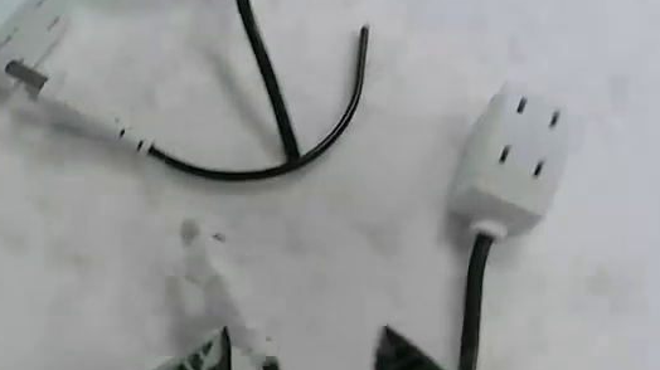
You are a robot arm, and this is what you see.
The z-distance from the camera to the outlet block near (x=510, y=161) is 18.9 cm.
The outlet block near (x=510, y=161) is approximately 3.2 cm in width.
